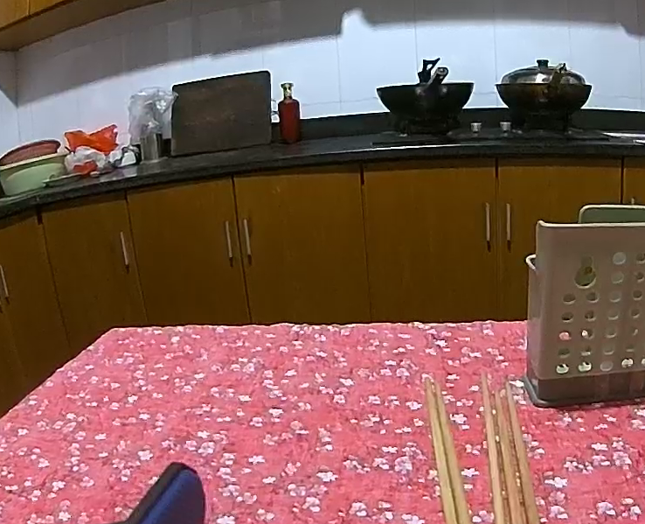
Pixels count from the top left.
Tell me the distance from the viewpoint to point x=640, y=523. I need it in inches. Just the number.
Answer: 9.4
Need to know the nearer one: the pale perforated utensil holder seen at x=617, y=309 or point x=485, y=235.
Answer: pale perforated utensil holder seen at x=617, y=309
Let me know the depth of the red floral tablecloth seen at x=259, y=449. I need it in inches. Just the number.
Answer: 14.6
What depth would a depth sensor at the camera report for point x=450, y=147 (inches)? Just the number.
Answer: 57.3
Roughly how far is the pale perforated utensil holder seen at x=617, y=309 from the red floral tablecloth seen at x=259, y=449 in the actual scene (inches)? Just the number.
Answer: 11.2
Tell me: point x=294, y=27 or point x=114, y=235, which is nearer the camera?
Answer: point x=114, y=235
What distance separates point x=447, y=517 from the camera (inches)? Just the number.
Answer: 10.8
